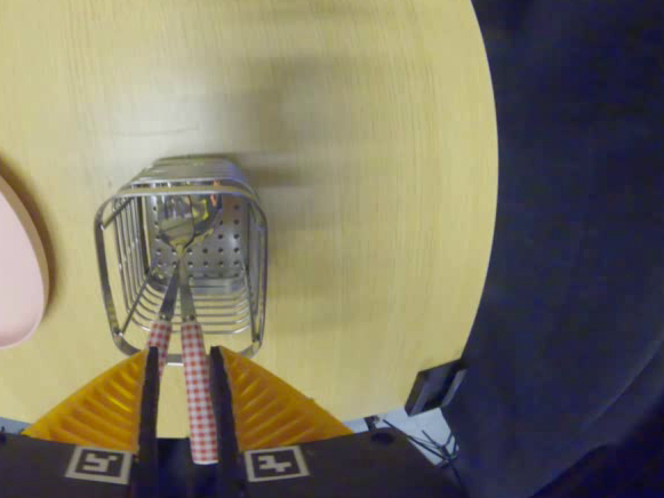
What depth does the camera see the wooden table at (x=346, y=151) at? About 9.8 inches.
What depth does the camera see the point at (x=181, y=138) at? About 8.3 inches.
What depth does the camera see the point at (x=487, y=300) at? About 13.4 inches.
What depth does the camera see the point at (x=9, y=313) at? About 8.5 inches.
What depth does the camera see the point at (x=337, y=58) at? About 8.8 inches.
